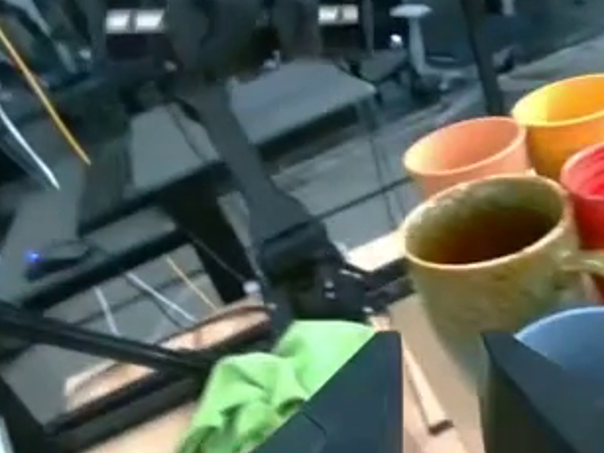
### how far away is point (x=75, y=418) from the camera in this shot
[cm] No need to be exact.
87 cm

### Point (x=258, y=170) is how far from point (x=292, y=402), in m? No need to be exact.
0.26 m

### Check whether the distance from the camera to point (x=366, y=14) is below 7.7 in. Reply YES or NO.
NO

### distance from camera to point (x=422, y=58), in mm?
3605 mm

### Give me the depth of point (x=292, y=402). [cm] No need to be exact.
67 cm

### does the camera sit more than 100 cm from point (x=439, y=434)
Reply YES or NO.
NO

